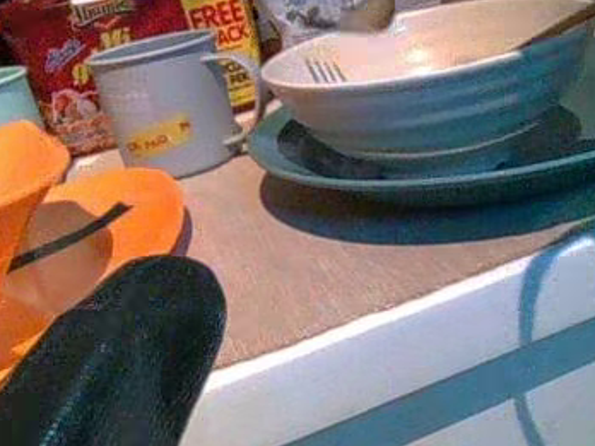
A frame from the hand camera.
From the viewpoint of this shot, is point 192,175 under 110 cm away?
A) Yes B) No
A)
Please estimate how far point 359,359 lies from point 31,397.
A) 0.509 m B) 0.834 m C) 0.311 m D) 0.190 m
D)
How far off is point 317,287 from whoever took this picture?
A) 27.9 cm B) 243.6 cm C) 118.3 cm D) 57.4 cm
A)
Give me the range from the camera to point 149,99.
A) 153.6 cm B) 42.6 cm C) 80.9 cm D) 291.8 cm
B)
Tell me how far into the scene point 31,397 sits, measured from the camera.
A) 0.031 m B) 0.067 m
B)
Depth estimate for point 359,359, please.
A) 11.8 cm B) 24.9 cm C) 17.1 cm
B)
